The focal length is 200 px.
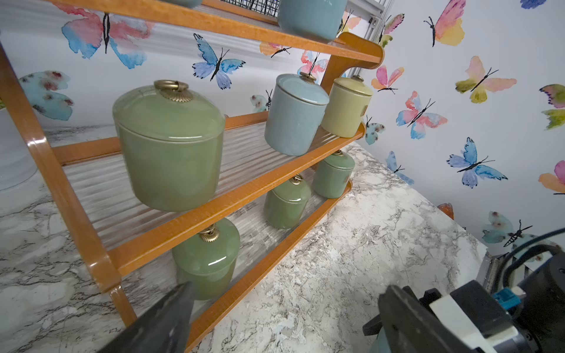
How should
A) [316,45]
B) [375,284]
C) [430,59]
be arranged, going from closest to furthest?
[316,45]
[375,284]
[430,59]

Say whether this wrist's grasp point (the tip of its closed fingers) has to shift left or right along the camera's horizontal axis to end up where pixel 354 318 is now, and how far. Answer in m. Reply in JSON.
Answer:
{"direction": "right", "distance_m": 0.110}

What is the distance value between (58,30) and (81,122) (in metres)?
0.164

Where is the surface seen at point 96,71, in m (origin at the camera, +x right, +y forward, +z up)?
(-0.373, 0.390, 0.201)

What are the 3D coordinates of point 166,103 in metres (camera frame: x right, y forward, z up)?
(-0.084, 0.140, 0.050)

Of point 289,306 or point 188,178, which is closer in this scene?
point 188,178

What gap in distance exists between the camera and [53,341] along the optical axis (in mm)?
205

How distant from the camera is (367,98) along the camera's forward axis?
0.367 m

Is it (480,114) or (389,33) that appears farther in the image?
(389,33)

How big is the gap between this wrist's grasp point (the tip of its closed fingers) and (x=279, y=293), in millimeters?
241

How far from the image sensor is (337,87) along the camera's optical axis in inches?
14.42

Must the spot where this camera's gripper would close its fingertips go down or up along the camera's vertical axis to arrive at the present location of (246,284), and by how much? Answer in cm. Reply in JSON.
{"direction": "down", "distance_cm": 8.7}

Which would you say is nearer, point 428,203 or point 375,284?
point 375,284

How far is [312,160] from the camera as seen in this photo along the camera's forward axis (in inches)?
11.92

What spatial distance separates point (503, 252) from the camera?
0.592 m

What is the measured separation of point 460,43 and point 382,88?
0.246 metres

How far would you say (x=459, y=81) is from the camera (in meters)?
0.604

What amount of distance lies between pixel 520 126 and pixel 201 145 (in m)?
0.792

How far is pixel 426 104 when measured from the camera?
0.683m

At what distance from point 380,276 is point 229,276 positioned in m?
0.295

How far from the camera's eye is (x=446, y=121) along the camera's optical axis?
647 millimetres

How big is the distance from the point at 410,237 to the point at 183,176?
54.0 centimetres

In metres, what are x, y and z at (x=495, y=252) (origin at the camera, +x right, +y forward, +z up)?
(0.646, 0.605, -0.208)

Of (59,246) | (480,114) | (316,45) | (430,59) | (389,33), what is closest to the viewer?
(316,45)

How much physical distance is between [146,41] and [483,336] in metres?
0.628

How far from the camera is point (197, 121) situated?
147mm

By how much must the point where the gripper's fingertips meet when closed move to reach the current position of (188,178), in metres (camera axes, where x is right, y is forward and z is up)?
(-0.076, 0.060, 0.051)
